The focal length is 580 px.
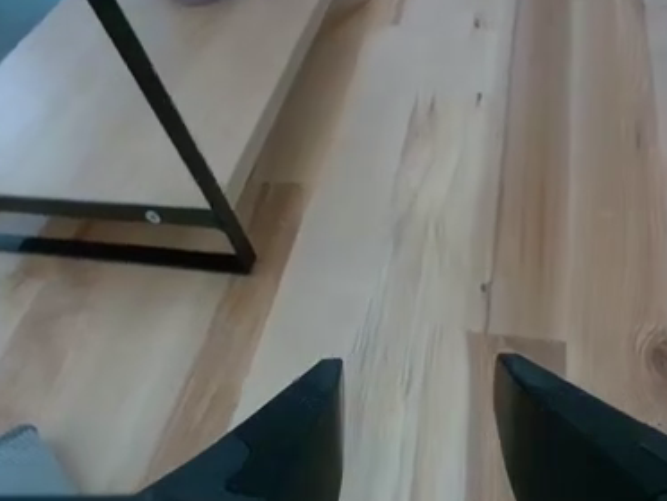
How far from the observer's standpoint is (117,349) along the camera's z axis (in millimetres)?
276

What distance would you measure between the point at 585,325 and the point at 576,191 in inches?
3.03

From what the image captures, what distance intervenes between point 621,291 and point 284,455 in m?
0.216

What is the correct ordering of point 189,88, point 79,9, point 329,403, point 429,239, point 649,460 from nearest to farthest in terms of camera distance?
point 649,460 < point 329,403 < point 429,239 < point 189,88 < point 79,9

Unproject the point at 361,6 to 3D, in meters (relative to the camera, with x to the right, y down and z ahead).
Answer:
(0.021, -0.174, 0.425)

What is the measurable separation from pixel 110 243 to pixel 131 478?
0.447 feet

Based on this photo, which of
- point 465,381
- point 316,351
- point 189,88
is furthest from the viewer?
point 189,88

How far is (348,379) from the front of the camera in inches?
9.48

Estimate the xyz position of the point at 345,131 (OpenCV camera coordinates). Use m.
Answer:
(0.007, -0.068, 0.342)

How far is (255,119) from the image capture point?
0.290 meters

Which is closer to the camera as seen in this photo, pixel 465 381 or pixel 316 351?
pixel 465 381

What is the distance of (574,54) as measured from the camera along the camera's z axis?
345 millimetres

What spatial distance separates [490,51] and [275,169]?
0.507ft

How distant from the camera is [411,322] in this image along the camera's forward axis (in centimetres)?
25.2

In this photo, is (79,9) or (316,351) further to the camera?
(79,9)

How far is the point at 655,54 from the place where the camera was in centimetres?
33.0

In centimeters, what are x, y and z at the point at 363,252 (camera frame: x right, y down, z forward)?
(1.5, 0.1, 28.2)

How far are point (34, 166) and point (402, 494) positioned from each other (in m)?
0.239

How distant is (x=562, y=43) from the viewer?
1.159 ft

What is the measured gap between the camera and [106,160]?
29.3 cm

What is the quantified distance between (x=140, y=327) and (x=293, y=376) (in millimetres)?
84

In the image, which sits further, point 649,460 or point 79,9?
point 79,9

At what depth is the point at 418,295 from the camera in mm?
261
